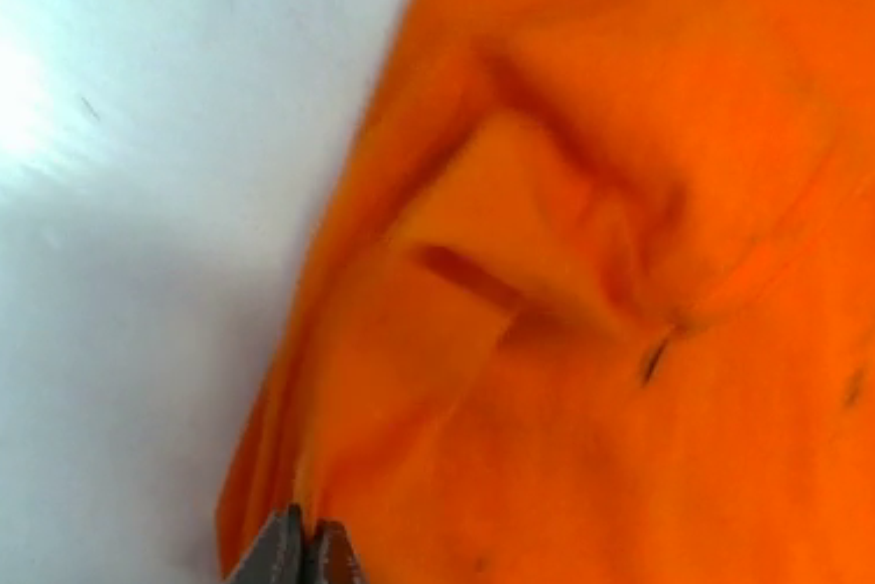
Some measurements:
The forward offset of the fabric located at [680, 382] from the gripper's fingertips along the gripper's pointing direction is eight centimetres.
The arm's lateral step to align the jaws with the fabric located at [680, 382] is nine centimetres right.
